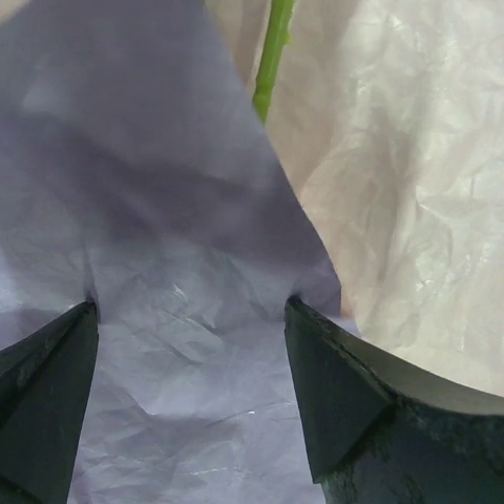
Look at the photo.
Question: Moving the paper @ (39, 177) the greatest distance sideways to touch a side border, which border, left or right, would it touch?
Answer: right

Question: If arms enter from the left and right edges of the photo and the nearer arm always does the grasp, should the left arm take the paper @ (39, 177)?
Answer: yes

